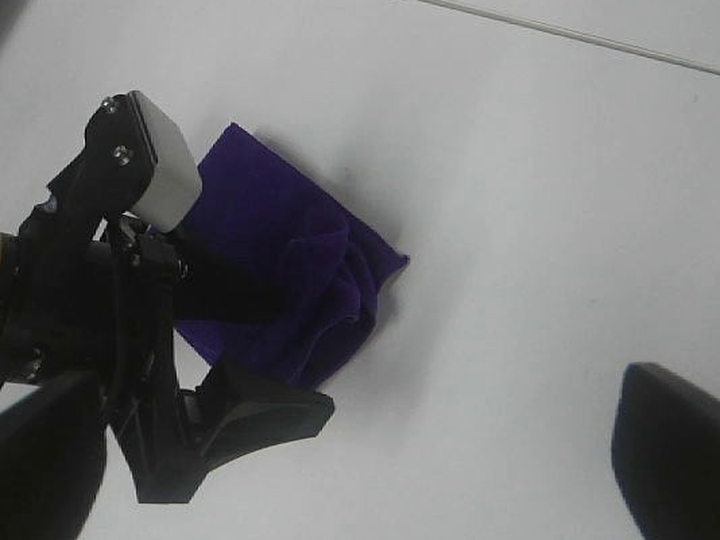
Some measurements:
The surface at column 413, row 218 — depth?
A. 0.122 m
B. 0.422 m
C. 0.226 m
B
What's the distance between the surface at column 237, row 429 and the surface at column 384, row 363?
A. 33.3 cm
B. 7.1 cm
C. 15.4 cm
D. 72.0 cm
C
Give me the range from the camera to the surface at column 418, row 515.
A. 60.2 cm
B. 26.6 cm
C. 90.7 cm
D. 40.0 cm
D
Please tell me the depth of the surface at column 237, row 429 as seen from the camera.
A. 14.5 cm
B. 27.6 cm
B
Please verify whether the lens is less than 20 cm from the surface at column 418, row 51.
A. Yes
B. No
B
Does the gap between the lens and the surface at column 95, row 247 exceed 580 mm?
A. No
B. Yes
A
